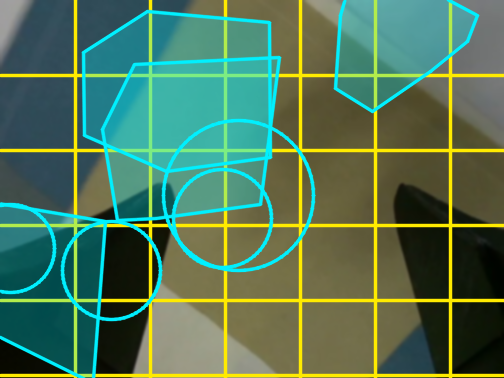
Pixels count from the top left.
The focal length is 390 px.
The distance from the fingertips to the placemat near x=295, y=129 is six centimetres.
